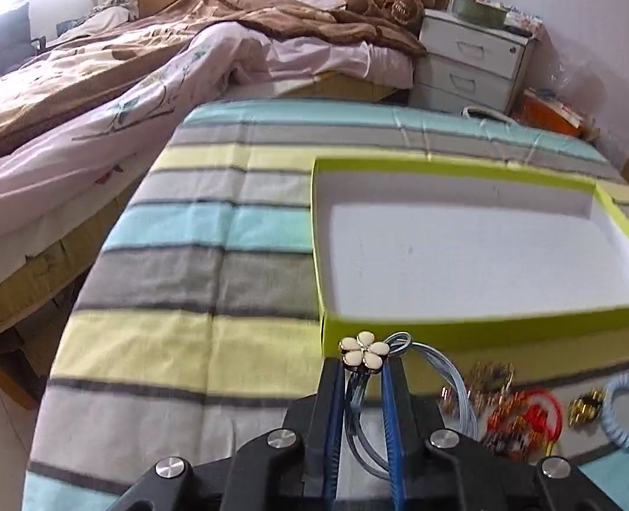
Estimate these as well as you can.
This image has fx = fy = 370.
Query: Which lies at a shorter distance from the camera: the striped cover seen at (179, 286) or the spot at pixel (85, 272)?
Result: The striped cover seen at (179, 286) is nearer.
Query: The cream flower charm seen at (364, 353) — depth in cm?
Result: It's about 12.2 centimetres away.
Query: Which is closer: the spot at pixel (610, 456), the spot at pixel (331, 385)?
Result: The spot at pixel (331, 385) is in front.
Query: How far away from the viewer does the open tray seen at (494, 321) sit in cm?
Result: Roughly 16.5 centimetres from the viewpoint.
Query: Estimate how far from the lens the spot at pixel (561, 74) is. Give it in cm.
Result: About 119.2 centimetres from the camera.
Query: How much distance separates the camera from the spot at pixel (355, 343) in cm?
Result: The camera is 12.4 centimetres from the spot at pixel (355, 343).
